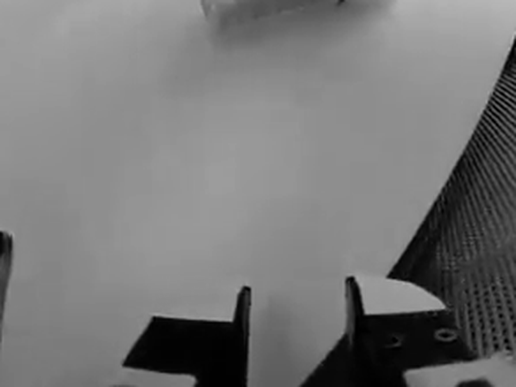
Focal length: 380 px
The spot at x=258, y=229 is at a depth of 6.4 in.
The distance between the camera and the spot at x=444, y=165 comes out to 6.3 in.
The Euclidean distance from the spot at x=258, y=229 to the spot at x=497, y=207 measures 4.4 in.
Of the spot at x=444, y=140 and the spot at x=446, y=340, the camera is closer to the spot at x=446, y=340.
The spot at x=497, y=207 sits 5.9 in from the camera.
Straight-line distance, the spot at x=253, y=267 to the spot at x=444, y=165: 3.9 in.
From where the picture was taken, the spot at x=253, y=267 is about 6.2 in away.
